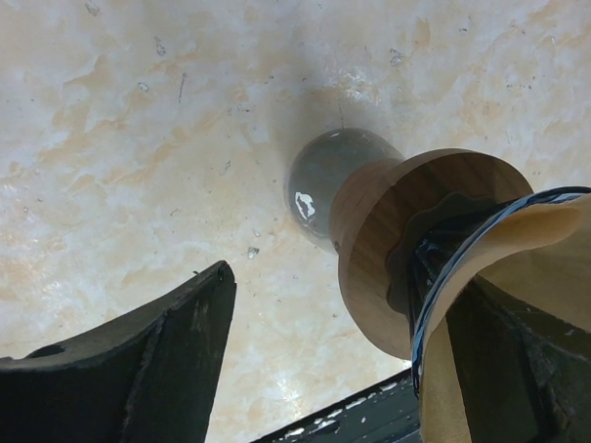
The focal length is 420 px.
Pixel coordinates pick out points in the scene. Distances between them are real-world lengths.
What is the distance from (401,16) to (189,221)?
0.203 m

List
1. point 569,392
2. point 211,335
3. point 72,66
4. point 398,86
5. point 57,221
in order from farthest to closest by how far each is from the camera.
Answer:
point 398,86
point 57,221
point 72,66
point 211,335
point 569,392

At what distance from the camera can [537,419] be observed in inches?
2.95

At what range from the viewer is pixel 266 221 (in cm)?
30.8

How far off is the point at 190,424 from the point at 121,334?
3.6 cm

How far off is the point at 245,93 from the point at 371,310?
6.70 inches

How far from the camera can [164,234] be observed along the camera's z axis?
0.294 m

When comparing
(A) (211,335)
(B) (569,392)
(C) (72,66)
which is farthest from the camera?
(C) (72,66)

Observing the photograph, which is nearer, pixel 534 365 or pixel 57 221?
pixel 534 365

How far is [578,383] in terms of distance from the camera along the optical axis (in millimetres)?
61

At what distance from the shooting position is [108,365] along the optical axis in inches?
2.80

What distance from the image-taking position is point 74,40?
0.249 metres

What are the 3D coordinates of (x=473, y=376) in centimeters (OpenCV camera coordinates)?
(4.9, 4.2, 11.1)

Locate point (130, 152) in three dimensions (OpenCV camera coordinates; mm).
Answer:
(-102, -43, 274)

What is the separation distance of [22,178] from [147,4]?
12.6cm

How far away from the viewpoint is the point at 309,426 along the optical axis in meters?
0.375

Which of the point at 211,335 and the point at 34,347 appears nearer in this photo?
the point at 211,335

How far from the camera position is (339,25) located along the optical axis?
10.90 inches

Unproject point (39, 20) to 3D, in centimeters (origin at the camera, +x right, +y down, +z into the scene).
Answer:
(-13.9, -11.0, 24.2)

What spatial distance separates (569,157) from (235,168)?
293mm

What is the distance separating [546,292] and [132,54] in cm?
25.0

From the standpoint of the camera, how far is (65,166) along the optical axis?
268 mm
